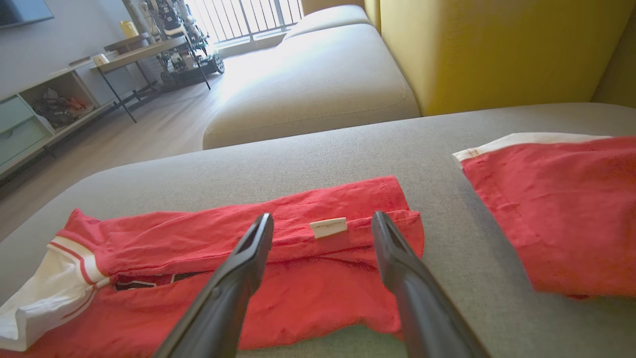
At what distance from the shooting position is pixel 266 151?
38.9cm

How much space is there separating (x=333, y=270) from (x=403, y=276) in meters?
0.12

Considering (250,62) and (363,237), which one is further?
(250,62)

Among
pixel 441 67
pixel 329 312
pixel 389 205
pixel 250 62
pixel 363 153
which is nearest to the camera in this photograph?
pixel 329 312

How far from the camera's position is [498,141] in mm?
219

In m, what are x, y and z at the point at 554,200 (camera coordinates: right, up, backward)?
(0.160, -0.001, -0.160)

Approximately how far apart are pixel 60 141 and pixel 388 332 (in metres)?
2.89

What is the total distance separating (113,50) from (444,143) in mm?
3141

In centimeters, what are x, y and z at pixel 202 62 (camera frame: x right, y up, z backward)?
(-123.0, 145.0, -258.1)

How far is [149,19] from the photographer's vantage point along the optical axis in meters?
2.31

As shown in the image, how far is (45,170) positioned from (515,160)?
2.57m

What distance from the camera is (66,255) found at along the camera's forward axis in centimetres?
22.7

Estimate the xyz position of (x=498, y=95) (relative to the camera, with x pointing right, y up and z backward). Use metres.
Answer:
(0.346, 0.198, -0.461)

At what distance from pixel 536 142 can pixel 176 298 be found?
328 millimetres

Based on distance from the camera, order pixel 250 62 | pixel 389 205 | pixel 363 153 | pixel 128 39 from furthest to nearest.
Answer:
pixel 250 62 → pixel 128 39 → pixel 363 153 → pixel 389 205

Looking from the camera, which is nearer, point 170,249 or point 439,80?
point 170,249

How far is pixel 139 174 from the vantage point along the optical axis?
1.397 feet

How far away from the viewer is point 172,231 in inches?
9.26

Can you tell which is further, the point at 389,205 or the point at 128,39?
the point at 128,39

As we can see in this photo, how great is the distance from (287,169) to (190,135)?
1.50 meters

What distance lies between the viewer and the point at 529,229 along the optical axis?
15.4 cm

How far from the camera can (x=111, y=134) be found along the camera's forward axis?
1.92m

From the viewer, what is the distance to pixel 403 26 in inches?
27.77
